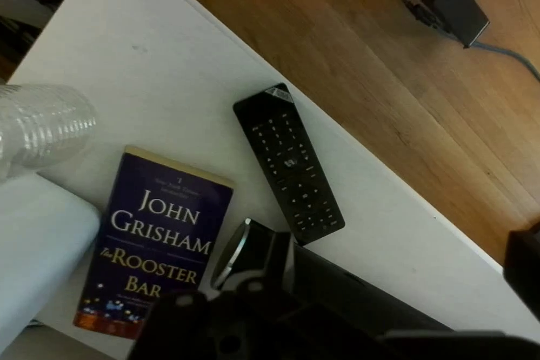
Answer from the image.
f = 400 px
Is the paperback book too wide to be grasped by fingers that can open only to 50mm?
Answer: Yep.
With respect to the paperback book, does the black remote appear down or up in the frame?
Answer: Up.
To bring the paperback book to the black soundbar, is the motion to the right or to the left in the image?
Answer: Right.
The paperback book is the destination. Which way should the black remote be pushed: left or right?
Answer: Left.
